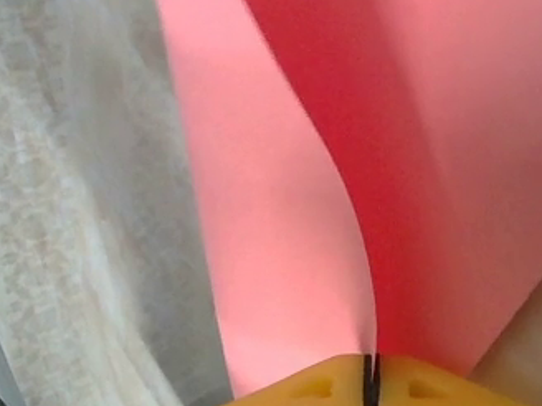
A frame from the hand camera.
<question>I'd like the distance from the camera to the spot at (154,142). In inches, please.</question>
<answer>approx. 7.2 inches</answer>
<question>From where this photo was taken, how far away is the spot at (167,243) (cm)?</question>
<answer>approx. 19.2 centimeters</answer>
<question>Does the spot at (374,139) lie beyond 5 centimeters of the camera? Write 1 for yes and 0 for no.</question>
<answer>1</answer>
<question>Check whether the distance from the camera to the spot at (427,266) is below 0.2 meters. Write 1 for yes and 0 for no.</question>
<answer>1</answer>
